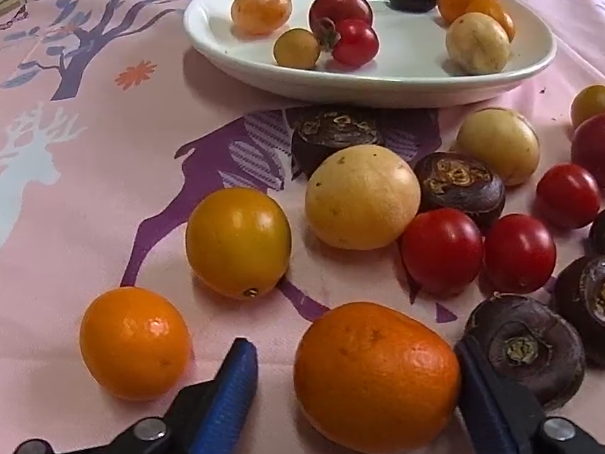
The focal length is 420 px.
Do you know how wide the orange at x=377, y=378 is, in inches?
1.7
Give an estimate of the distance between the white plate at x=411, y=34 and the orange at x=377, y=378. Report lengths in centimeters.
27.0
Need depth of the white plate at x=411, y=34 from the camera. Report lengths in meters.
0.286
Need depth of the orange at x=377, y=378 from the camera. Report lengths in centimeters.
9.4
